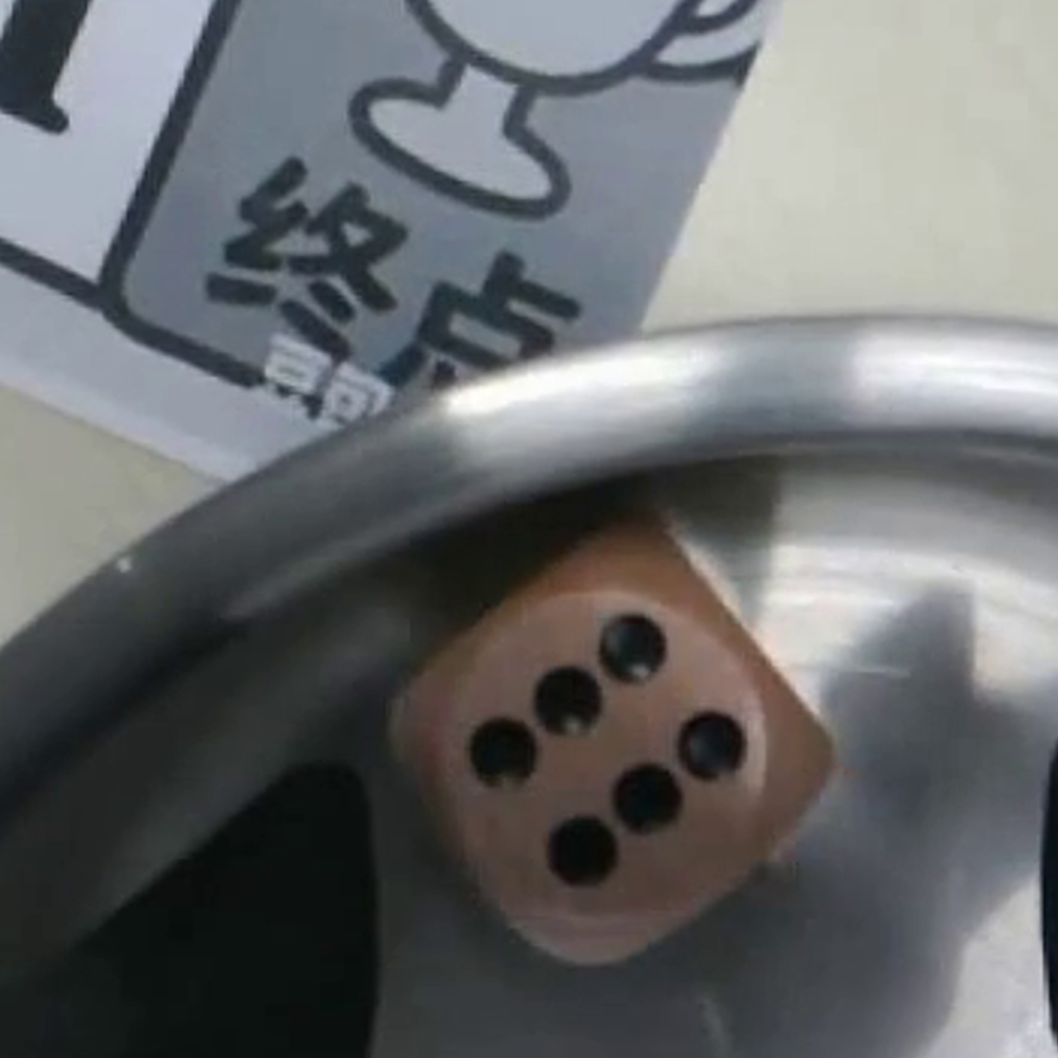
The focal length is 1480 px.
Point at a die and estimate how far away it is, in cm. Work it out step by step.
Pixel: (607, 749)
Edge pixels: (464, 866), (754, 639)
Size in pixels = √((754 - 464)² + (866 - 639)²) = 368 px
Real size ≈ 2.9 cm
Depth = focal length × real size / size in pixels = 1480 × 2.9 / 368 = 11.7 cm
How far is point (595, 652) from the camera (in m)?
0.116
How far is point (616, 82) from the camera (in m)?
0.145
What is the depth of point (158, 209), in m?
0.144
